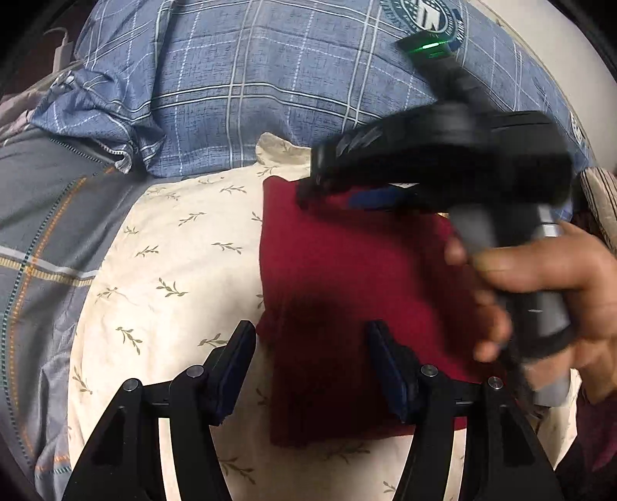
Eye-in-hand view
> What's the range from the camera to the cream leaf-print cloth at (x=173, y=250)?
168 mm
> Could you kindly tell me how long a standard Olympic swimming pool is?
A standard Olympic swimming pool is 50 metres long.
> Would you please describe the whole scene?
Several pieces of fabric are spread out and bunched up, including a blue plaid one, a cream one with a leaf print and a dark red one. A hand at the right holds a blurry black and grey device, and two black gripper fingers reach in from the bottom.
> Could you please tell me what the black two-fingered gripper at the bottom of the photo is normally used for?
It is normally used for grasping and holding objects so they can be picked up or moved.
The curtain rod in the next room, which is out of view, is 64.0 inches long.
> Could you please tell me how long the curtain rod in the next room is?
The curtain rod in the next room is 64.0 inches long.
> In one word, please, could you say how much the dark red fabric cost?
Unknown
